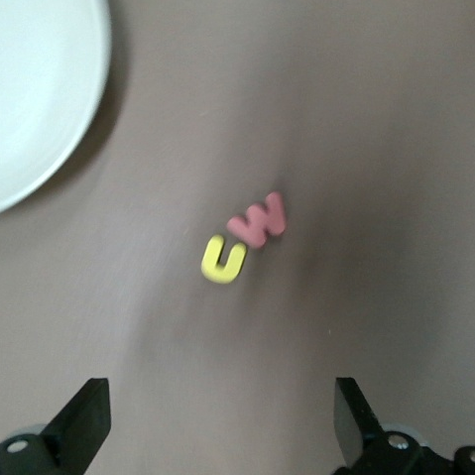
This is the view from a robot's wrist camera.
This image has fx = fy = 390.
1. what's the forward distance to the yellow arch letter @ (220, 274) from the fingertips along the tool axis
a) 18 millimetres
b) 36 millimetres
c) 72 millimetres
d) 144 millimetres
c)
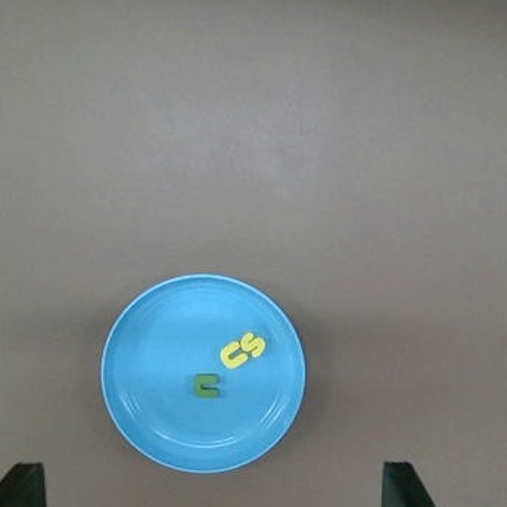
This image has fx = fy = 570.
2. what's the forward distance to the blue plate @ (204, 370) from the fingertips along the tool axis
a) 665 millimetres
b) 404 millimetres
b)
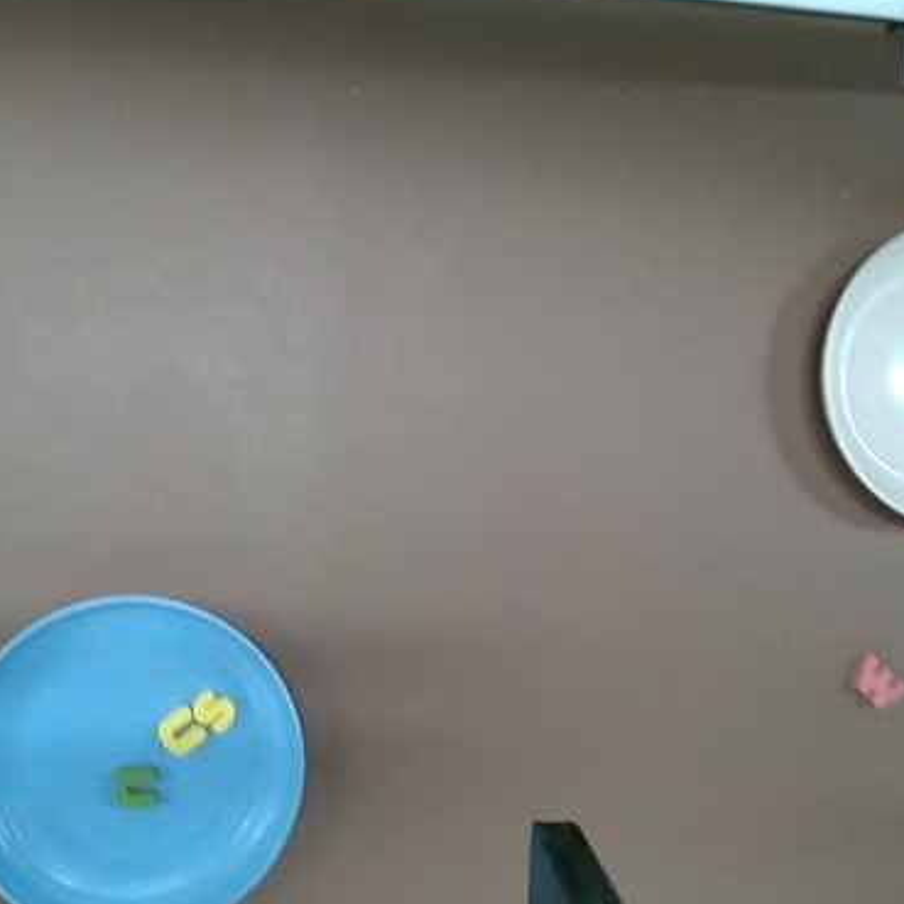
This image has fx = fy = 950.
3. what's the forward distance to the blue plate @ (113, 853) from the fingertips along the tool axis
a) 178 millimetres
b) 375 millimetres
b)
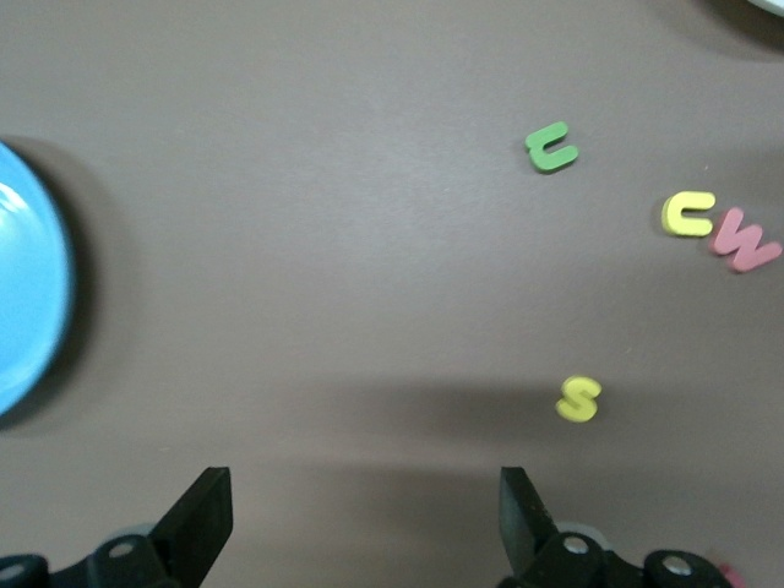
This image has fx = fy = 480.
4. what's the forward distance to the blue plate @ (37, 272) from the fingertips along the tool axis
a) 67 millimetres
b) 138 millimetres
b)
